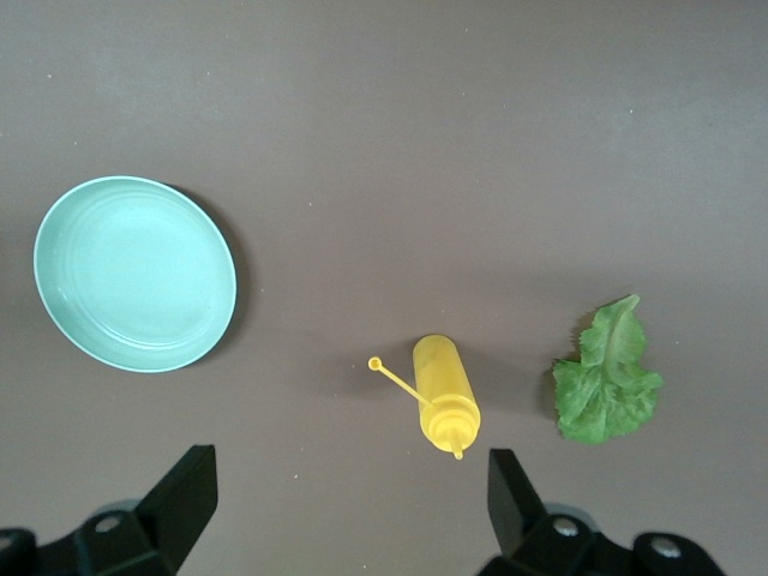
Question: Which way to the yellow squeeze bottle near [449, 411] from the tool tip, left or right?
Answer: With the gripper as reference, the yellow squeeze bottle near [449, 411] sits to the right.

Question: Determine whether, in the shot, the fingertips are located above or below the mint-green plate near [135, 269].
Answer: In the shot, the fingertips are below the mint-green plate near [135, 269].

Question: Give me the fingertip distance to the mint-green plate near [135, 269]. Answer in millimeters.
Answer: Measured at the fingertips, my distance to the mint-green plate near [135, 269] is 405 millimeters.

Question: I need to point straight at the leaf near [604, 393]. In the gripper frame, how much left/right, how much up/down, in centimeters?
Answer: The sideways and vertical offset from the gripper's axis to the leaf near [604, 393] is 24.8 centimeters to the right and 9.0 centimeters down.

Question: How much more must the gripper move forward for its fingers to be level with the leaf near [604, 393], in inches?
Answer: Counting only the direction the gripper points, the leaf near [604, 393] is ahead of the jaw tips by 12.7 inches.

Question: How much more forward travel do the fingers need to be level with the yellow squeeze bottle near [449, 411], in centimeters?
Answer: The along-axis distance from the fingertips to the yellow squeeze bottle near [449, 411] works out to 18.3 centimeters.

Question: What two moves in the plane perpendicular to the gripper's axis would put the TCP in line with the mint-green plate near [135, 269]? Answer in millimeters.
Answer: To line the gripper up with the mint-green plate near [135, 269] in its own frame, it should move 245 millimeters to the left and 44 millimeters up.

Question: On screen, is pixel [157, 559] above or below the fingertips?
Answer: In the 2D image, pixel [157, 559] is below the fingertips.

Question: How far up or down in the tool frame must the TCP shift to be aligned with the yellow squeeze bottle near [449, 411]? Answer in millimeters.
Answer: The gripper's vertical error to the yellow squeeze bottle near [449, 411], expressed in its own frame, is 54 millimeters down.

